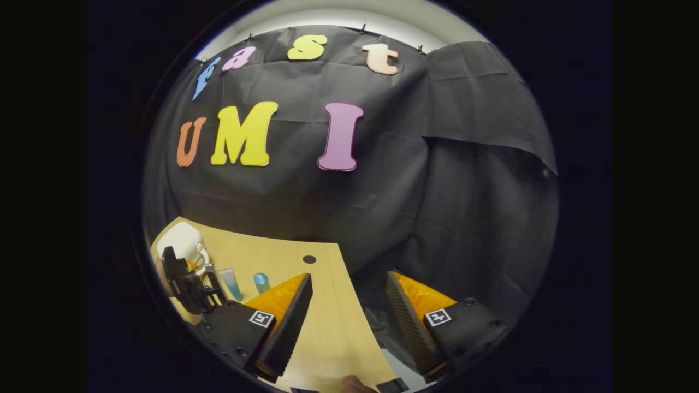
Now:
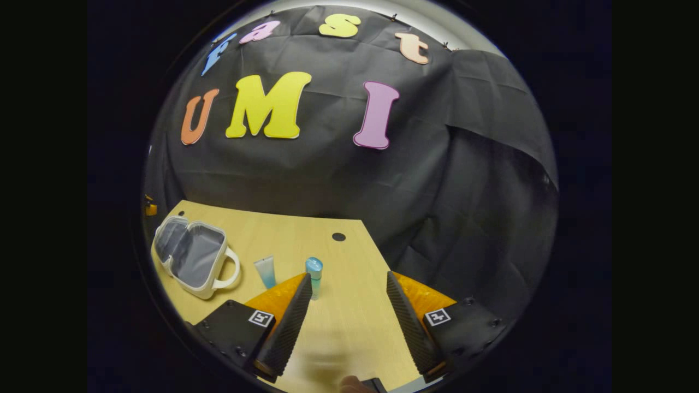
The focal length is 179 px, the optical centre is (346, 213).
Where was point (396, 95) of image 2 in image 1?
[360, 112]
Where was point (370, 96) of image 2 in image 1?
[331, 118]
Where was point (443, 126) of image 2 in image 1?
[420, 138]
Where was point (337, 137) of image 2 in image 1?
[303, 162]
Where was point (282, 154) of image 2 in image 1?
[256, 180]
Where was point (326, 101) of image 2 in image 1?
[293, 127]
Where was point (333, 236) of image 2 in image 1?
[304, 258]
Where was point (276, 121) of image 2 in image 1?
[249, 150]
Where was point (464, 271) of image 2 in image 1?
[453, 291]
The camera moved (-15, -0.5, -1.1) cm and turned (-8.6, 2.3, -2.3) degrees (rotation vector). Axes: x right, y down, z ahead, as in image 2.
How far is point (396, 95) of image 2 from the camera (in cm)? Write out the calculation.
Same point in image 1: (360, 112)
Lens distortion: too large to triangulate
Depth by eye ≈ 60.7 cm
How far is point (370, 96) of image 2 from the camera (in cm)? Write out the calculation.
Same point in image 1: (331, 118)
Lens distortion: too large to triangulate
Depth by eye ≈ 59.5 cm
